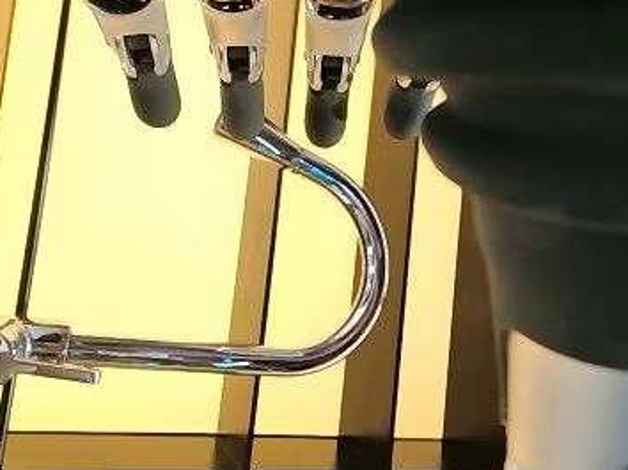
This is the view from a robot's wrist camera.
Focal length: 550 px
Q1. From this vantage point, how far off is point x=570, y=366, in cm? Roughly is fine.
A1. Around 6 cm.

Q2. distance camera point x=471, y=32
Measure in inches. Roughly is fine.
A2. Around 2 in.

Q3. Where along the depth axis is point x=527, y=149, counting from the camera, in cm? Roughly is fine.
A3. Around 6 cm.

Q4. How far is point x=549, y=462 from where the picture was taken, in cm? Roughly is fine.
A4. Around 7 cm.

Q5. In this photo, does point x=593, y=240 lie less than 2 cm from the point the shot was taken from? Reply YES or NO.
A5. NO.

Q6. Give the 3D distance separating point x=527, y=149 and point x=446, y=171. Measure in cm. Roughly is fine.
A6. Around 1 cm.

